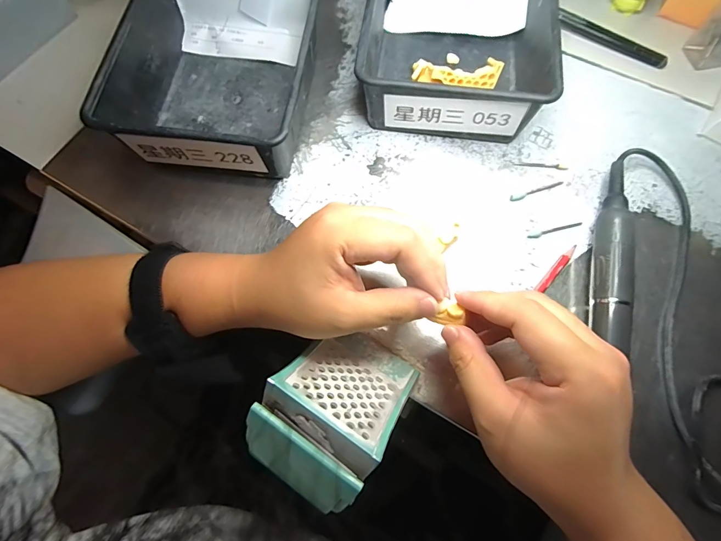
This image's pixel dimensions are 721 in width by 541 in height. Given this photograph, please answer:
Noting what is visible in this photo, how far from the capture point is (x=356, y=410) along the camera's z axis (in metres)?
0.23

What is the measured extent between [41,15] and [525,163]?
1.667 feet

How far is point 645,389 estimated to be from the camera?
0.27 m

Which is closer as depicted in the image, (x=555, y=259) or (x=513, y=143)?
(x=555, y=259)

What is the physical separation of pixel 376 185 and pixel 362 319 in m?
0.15

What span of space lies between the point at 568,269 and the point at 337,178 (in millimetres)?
209

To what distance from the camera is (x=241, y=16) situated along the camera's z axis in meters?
0.36

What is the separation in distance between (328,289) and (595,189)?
0.26 meters

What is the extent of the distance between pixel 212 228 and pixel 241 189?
0.04 meters

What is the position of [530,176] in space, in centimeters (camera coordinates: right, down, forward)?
(15.0, -8.3, 32.7)

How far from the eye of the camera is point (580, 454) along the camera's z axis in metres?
0.17

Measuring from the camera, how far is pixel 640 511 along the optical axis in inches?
7.16

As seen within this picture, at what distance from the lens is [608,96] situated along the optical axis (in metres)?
0.35

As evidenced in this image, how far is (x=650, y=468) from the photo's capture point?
0.857 ft

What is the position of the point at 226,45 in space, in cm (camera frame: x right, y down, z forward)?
(-13.6, -22.9, 37.6)

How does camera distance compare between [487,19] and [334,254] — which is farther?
[487,19]

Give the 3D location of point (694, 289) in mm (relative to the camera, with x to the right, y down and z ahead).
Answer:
(263, 15, 291)

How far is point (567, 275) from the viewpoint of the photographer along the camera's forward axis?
300mm

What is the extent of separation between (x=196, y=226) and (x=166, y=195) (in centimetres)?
4.2

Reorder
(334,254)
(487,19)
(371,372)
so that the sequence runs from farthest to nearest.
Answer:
(487,19) > (371,372) > (334,254)

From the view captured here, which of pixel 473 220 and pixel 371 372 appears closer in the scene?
pixel 371 372

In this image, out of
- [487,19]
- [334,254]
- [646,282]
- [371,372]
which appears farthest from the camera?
[487,19]

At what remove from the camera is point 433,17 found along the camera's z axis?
1.244 feet
